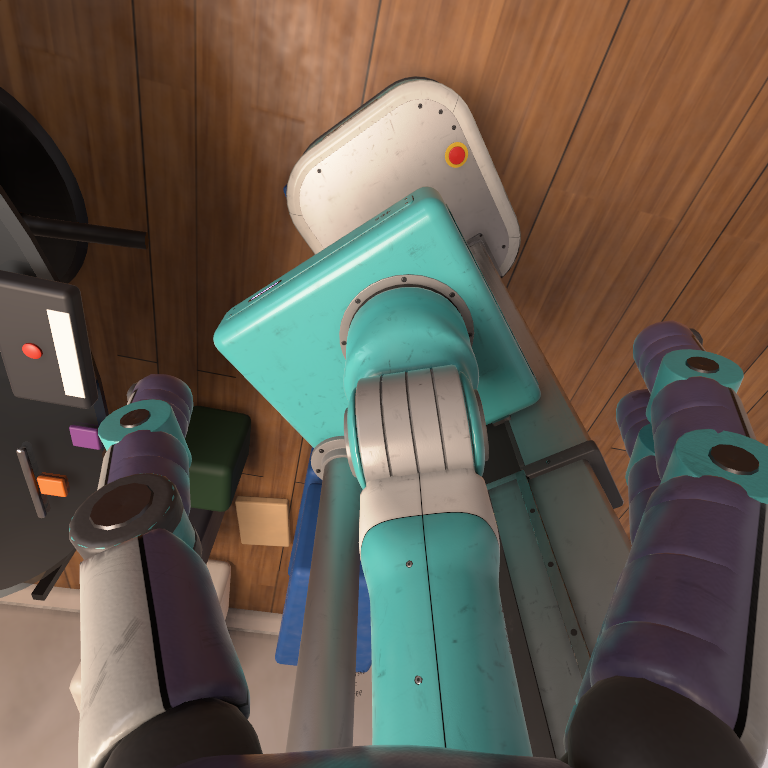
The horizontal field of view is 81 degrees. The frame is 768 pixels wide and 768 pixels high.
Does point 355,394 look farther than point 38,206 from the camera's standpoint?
No

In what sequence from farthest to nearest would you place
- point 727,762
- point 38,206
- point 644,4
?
point 38,206
point 644,4
point 727,762

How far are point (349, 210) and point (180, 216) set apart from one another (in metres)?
0.550

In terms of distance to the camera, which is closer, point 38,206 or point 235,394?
point 38,206

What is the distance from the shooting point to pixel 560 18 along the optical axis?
987mm

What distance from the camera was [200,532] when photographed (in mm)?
1521

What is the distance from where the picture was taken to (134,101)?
1.080 metres

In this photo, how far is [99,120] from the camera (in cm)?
110.4

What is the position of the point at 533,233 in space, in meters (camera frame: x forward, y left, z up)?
(1.262, -0.419, 0.422)

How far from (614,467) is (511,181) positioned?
122.2 cm

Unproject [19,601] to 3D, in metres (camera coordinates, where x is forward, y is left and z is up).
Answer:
(2.248, 1.818, -1.085)

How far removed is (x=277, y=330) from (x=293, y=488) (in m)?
1.505

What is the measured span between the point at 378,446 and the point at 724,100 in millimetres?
1325

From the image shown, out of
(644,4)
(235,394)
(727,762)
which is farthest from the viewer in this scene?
(235,394)

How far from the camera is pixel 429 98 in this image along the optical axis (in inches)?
34.21

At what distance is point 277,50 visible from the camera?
1.022 metres

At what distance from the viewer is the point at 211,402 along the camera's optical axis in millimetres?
1620

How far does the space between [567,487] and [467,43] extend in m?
1.032

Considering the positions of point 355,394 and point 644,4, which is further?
point 644,4

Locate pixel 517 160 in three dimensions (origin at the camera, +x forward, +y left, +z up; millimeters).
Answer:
(1153, -342, 572)

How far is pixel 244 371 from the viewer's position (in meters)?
0.525

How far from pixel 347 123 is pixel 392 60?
0.269m

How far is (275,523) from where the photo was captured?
6.439 feet
